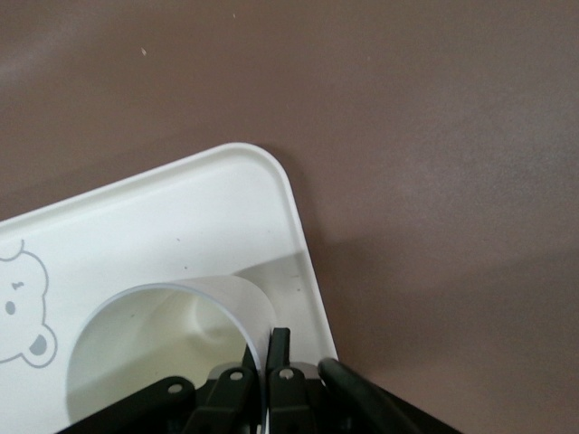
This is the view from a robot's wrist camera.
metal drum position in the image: can't see any metal drum
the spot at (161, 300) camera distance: 17.9 centimetres
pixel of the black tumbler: no black tumbler in view
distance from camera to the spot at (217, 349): 20.6 centimetres
